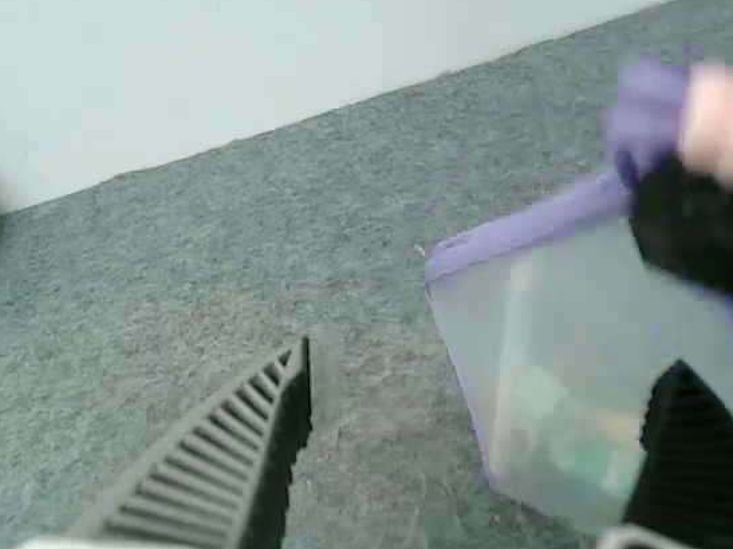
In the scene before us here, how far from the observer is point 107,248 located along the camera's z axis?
411 mm

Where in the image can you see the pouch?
(562,379)

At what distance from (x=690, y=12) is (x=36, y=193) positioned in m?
0.602

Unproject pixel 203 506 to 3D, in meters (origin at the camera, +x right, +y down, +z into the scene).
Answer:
(-0.023, 0.033, 0.087)

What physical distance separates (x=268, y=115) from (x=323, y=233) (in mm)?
187

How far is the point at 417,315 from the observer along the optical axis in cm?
36.4

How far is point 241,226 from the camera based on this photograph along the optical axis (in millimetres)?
418

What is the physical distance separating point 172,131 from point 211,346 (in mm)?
244

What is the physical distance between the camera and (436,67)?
1.875 ft

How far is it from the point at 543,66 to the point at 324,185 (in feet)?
0.731

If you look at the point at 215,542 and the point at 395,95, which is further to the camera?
the point at 395,95

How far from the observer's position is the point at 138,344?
0.370m

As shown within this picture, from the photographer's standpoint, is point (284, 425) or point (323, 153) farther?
point (323, 153)

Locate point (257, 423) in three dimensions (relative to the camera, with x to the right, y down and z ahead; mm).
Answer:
(-18, 25, 102)

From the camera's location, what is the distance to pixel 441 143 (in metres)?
0.460

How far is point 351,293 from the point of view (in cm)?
38.2

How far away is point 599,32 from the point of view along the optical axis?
0.538 meters

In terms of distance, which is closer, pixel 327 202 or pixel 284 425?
pixel 284 425
